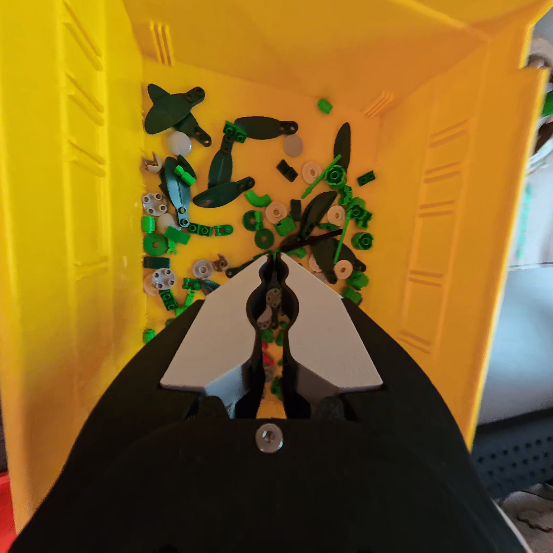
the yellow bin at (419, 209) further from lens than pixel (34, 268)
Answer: yes
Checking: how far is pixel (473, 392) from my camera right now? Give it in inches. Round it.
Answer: 5 in
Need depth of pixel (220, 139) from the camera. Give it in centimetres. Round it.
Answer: 17 cm
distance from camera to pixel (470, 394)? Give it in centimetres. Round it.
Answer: 14 cm
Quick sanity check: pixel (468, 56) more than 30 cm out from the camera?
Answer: no
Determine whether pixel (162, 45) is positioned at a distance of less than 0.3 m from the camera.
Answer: yes
